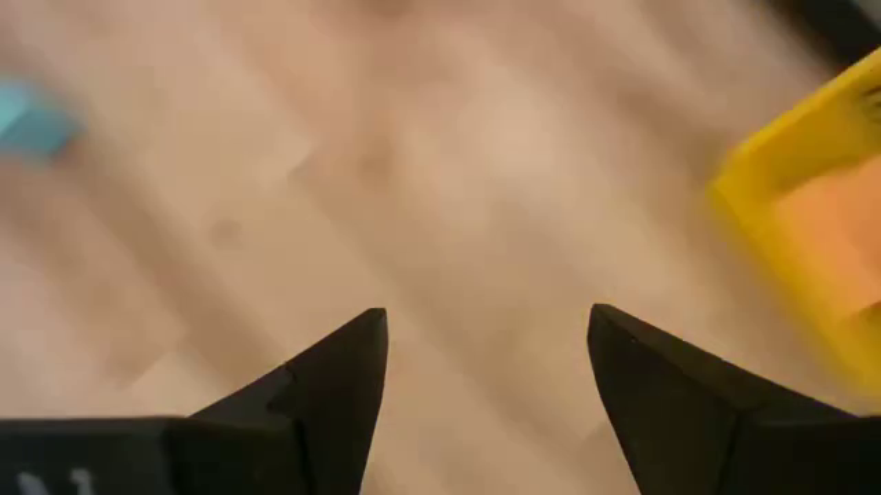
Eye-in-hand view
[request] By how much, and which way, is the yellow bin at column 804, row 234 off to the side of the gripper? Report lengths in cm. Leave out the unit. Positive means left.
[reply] -15.0
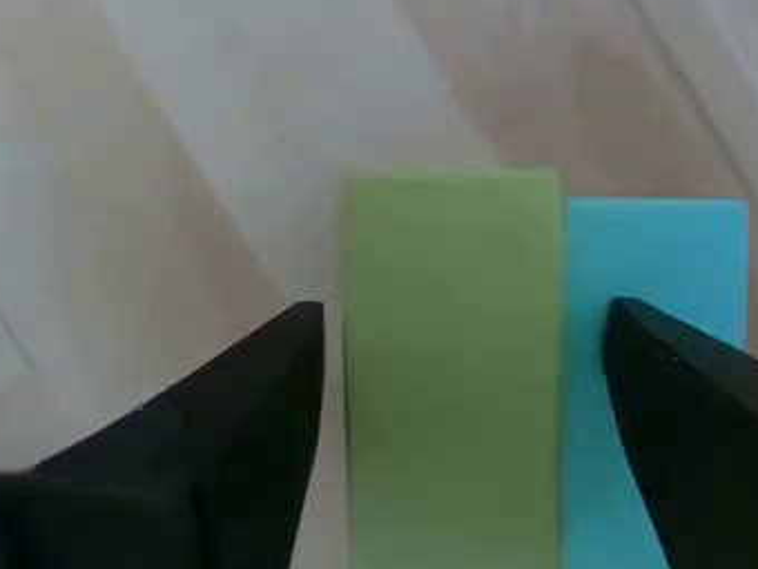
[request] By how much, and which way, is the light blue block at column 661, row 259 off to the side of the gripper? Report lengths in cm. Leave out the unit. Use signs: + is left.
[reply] -2.7
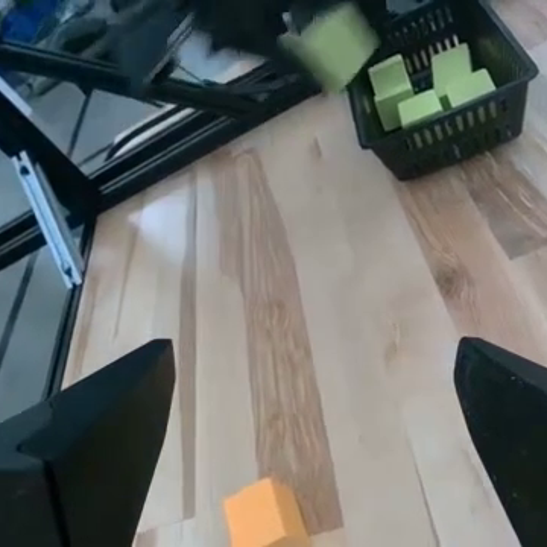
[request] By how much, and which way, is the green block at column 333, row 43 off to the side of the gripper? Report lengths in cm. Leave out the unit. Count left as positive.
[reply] -2.4
